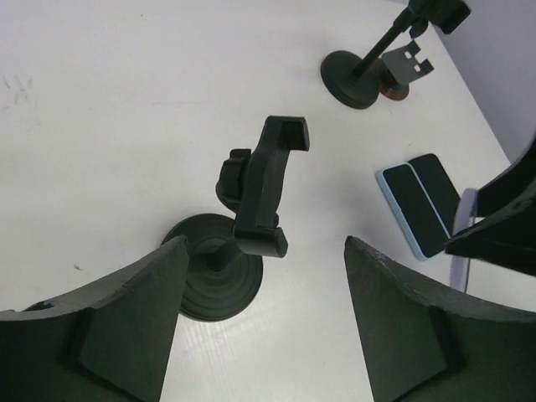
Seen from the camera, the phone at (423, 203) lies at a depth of 19.9 in.
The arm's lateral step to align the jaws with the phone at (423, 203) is 9.4 in right.
